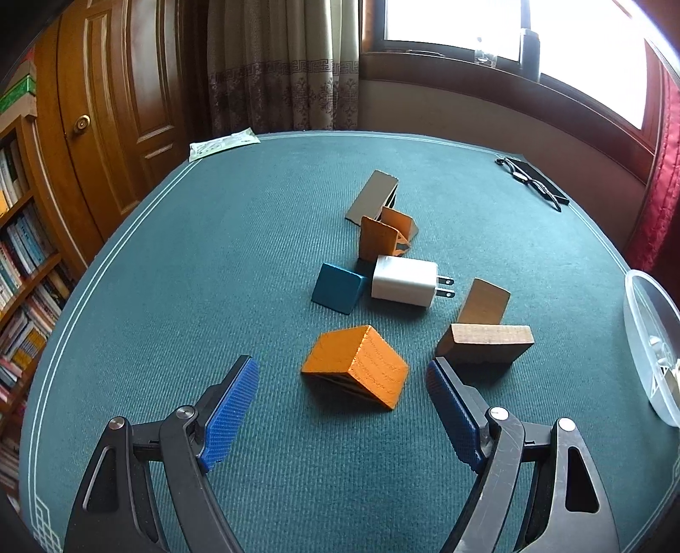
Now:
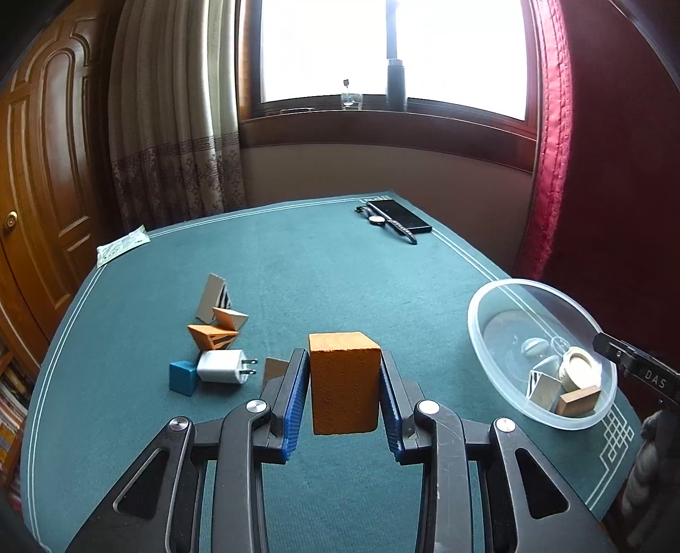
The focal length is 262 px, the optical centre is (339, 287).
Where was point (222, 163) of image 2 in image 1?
[338, 89]
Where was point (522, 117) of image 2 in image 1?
[639, 126]
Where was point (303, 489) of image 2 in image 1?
hidden
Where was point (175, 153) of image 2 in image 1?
[284, 72]
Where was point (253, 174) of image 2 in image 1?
[369, 107]
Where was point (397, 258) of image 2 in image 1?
[549, 219]
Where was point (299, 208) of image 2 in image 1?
[438, 144]
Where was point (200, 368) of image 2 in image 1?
[378, 276]
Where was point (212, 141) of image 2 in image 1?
[331, 64]
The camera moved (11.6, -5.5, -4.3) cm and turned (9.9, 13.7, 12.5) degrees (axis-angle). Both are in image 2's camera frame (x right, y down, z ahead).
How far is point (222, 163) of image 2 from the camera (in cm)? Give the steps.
In image 1: (338, 89)
Lens distortion: too large to triangulate
Depth ≈ 81.3 cm
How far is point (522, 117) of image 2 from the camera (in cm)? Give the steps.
In image 1: (639, 126)
Lens distortion: too large to triangulate
Depth ≈ 60.0 cm
